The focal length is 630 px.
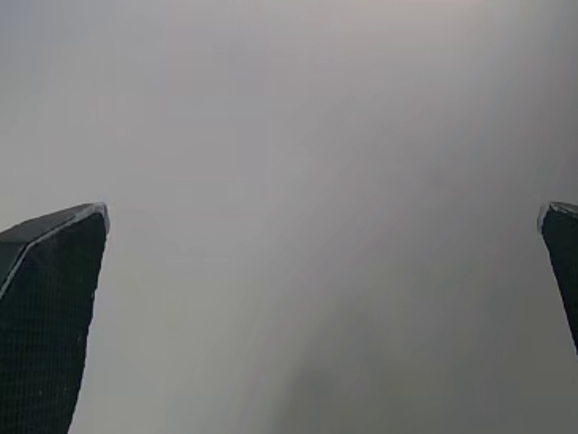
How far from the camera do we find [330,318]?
0.141m

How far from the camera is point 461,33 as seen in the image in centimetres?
20.3

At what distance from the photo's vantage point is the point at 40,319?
2.91 inches

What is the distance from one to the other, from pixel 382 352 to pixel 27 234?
0.083 m

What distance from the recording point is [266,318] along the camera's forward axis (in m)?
0.140

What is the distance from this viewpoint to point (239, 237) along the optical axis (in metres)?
0.151

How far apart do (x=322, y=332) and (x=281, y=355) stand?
11 millimetres

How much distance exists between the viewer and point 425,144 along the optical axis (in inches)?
6.82

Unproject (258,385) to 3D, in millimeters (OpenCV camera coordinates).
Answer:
(-6, 34, 131)

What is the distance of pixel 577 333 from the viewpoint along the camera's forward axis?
0.309 ft

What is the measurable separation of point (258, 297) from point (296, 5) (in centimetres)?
11.1

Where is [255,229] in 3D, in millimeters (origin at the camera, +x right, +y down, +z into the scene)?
(-8, 3, 153)

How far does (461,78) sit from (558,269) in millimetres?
106

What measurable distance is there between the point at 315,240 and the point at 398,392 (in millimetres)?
40

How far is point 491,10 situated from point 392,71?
0.164 feet

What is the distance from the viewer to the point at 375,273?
5.82 inches

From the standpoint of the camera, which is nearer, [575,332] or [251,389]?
[575,332]

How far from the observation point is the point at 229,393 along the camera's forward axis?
0.425 feet

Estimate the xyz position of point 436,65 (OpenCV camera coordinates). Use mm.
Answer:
(46, -47, 194)

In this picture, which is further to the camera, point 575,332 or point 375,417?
point 375,417
